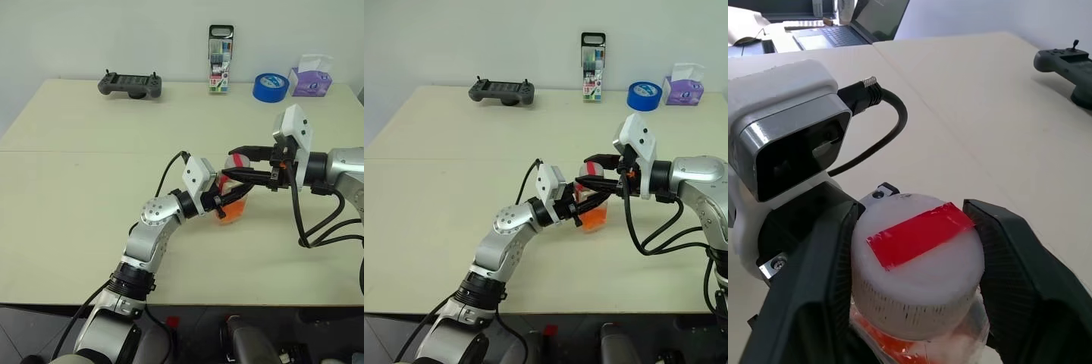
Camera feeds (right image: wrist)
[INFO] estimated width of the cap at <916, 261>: 1.4 in.
